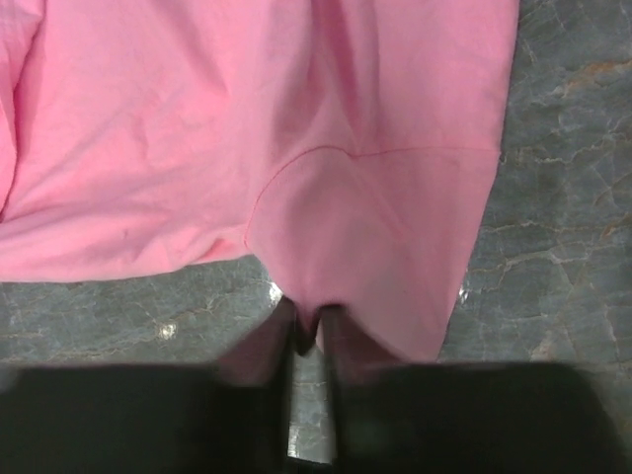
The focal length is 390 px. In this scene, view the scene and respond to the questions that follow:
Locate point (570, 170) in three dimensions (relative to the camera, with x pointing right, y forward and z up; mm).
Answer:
(146, 217, 38)

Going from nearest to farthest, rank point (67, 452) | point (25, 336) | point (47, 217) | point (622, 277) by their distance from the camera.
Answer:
point (67, 452) → point (622, 277) → point (47, 217) → point (25, 336)

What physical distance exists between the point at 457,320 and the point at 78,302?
0.31 metres

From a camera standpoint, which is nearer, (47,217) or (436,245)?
(436,245)

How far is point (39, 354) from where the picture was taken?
0.35 metres

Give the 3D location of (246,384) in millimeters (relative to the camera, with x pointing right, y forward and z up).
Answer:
(-7, 40, -15)

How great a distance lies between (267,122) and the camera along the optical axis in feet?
0.74

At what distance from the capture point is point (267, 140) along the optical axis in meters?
0.23

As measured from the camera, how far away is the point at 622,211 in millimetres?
214

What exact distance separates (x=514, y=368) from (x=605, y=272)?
0.24 meters

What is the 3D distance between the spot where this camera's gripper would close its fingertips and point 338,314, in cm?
4.1

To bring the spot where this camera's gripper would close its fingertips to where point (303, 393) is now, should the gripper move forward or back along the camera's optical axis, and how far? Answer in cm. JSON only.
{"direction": "back", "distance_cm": 5.1}

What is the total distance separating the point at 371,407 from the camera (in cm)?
3.2

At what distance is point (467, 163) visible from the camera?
0.23 metres

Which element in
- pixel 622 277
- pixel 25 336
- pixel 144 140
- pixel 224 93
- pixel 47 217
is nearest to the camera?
pixel 622 277

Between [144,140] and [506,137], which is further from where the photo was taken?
[144,140]

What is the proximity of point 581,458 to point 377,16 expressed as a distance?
0.810ft

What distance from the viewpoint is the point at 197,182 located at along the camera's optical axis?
27.5 cm

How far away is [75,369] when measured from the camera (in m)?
0.03

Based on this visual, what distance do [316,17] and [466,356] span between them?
9.14 inches

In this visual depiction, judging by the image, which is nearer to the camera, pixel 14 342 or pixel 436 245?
pixel 436 245

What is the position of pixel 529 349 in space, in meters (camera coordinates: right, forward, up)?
(0.135, 0.240, -0.070)

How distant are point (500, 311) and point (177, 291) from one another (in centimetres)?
23.1

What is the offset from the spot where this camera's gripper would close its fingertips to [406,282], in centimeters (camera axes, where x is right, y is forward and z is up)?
(5.7, 8.3, -0.6)

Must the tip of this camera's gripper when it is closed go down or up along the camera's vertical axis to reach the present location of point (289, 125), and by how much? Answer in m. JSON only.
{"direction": "up", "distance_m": 0.085}

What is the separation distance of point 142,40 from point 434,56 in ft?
0.65

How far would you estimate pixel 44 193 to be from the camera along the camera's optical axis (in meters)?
0.31
